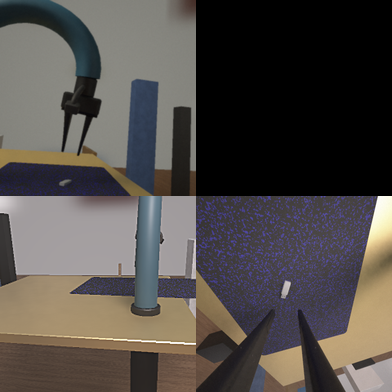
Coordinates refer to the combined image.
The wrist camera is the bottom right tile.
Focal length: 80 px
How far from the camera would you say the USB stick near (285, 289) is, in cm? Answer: The depth is 19.7 cm.
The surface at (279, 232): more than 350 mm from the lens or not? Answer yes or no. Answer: No.
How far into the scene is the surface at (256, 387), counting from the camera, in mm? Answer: Depth: 1152 mm.
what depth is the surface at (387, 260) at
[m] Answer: I'd say 0.216 m.
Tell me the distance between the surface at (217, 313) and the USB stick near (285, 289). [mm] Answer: About 189 mm.
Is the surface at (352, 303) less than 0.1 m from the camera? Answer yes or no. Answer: No.
